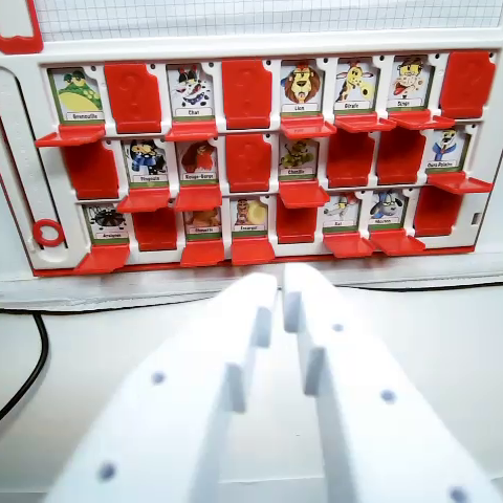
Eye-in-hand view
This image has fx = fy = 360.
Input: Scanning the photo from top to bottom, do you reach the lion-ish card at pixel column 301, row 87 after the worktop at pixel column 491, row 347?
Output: No.
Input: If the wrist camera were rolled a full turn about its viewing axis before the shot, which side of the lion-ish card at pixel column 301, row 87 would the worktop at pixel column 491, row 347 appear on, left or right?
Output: Right.
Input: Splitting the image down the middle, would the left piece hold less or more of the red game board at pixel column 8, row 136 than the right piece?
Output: More.
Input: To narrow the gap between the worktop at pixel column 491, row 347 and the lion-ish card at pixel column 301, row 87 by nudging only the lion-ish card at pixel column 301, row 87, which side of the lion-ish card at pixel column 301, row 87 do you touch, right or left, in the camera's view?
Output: Left.
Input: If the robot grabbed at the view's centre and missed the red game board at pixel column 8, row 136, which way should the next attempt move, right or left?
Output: Left.
